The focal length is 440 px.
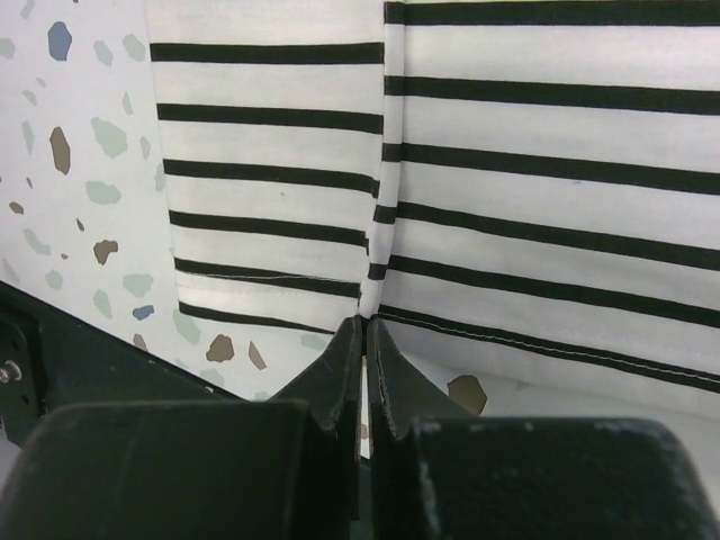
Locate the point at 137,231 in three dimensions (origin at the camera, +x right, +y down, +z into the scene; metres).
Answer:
(-0.102, -0.020, 0.195)

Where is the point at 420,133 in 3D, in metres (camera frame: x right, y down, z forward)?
(0.015, -0.043, 0.132)

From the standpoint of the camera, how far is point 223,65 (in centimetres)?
14.7

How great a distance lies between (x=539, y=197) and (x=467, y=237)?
2.4 cm

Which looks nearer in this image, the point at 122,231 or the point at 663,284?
the point at 663,284

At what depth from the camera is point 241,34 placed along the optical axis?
14.1 cm

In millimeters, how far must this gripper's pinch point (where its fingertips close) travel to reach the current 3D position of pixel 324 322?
26

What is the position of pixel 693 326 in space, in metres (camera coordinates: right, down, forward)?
(0.091, 0.014, 0.123)

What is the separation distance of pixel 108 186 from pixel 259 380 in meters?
0.108

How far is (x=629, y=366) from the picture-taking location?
0.134 m

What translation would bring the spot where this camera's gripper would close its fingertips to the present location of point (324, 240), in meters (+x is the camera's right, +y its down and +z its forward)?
(-0.014, -0.031, 0.008)

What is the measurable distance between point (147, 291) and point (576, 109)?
0.189m

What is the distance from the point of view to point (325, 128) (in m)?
0.142

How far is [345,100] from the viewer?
0.448 ft

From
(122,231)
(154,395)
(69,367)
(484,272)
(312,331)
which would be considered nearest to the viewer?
(484,272)

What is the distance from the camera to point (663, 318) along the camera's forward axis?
125 millimetres

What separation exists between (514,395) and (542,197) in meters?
0.069

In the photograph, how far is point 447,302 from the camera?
0.148 meters

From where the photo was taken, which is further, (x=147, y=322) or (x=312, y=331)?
(x=147, y=322)

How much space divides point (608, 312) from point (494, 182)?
0.051 m

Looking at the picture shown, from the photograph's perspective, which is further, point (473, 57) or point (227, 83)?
point (227, 83)

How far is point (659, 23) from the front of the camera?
4.04 inches

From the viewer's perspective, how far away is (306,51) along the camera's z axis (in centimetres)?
13.6

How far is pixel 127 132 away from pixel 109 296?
0.282 ft

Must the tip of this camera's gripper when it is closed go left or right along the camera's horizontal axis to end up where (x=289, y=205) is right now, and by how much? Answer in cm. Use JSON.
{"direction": "left", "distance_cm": 2.7}

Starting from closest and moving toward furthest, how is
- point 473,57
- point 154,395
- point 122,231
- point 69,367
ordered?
point 473,57
point 122,231
point 154,395
point 69,367

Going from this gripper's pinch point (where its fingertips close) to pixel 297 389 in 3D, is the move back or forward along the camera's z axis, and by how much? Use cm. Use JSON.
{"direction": "back", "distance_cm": 6.3}
